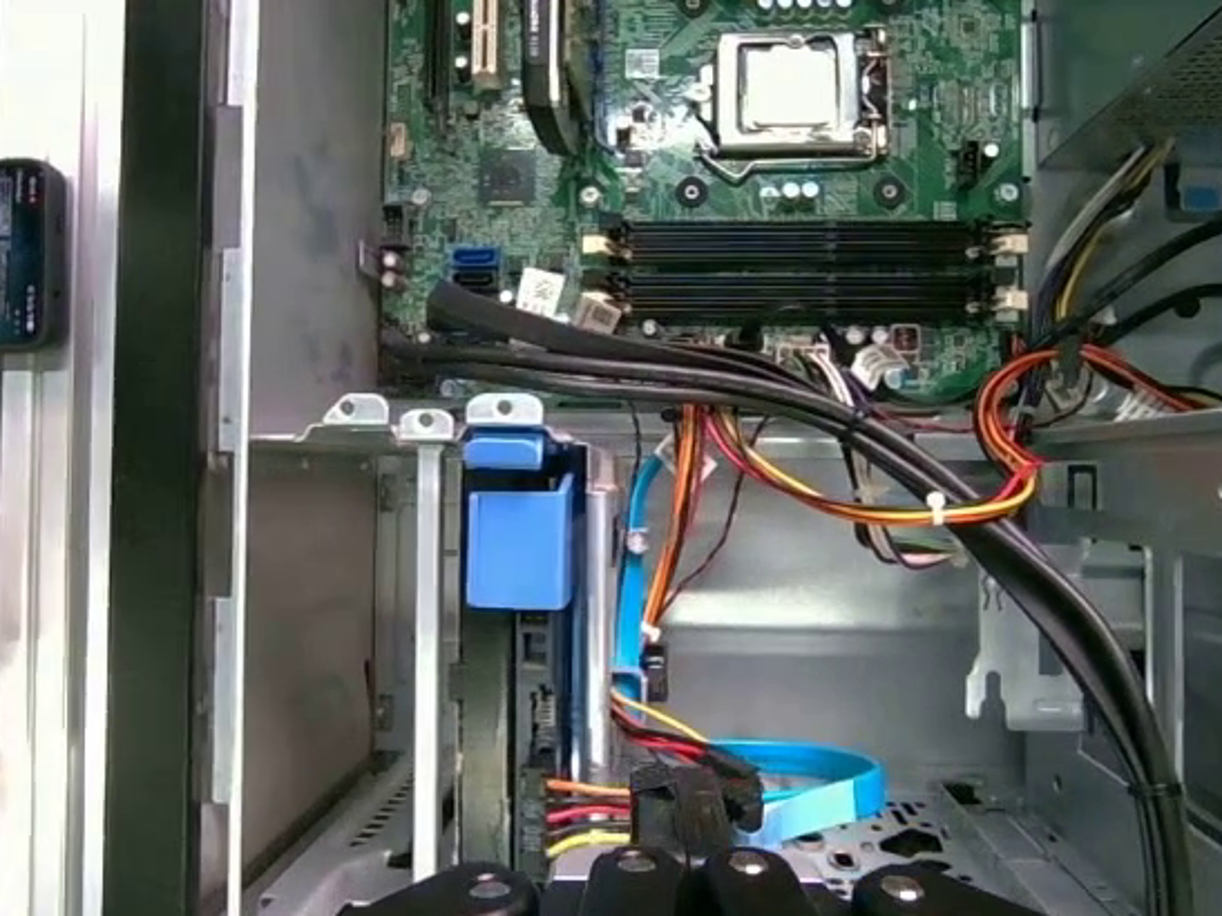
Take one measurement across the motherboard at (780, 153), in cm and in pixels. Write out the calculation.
Actual size ~ 24.5 cm
Endpoints: (385, 153), (1022, 153)
Size in the image = 1022 - 385 = 637 px
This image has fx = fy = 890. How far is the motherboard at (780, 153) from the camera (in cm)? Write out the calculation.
Distance from the camera = focal length * actual size / size in the image = 890 * 24.5 / 637 = 34.2 cm
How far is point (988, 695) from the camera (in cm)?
28.9
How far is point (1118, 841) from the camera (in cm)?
26.2
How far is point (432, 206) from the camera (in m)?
0.35
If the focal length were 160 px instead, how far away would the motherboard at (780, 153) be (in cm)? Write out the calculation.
Distance from the camera = focal length * actual size / size in the image = 160 * 24.5 / 637 = 6.2 cm
